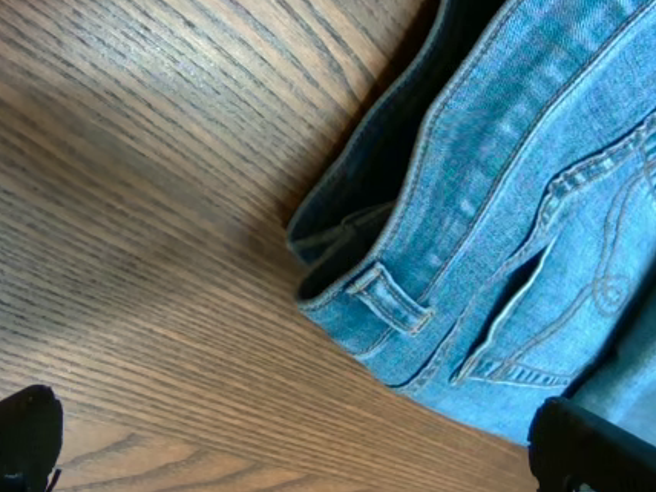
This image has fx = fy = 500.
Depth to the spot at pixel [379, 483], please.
10.7 inches
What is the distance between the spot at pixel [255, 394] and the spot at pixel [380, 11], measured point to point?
5.9 inches
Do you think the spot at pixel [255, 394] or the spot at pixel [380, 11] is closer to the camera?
the spot at pixel [380, 11]
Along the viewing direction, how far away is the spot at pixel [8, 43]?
4.6 inches
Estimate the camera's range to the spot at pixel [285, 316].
7.6 inches
